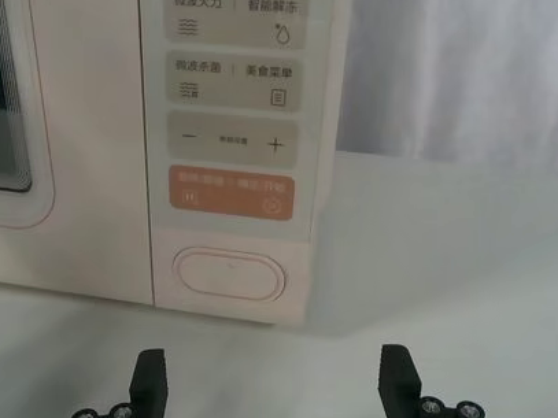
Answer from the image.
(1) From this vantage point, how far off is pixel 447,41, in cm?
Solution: The distance between the lens and pixel 447,41 is 55.0 cm.
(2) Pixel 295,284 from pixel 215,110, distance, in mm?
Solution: distance from pixel 295,284 to pixel 215,110 is roughly 96 mm
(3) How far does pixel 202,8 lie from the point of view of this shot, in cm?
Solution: Seen from the camera, pixel 202,8 lies at a depth of 21.3 cm.
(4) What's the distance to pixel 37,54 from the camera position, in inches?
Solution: From where the picture was taken, pixel 37,54 is about 9.2 in away.
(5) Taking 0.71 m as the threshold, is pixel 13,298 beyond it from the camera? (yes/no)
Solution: No.
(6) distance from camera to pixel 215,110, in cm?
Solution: The z-distance from the camera to pixel 215,110 is 23.2 cm.
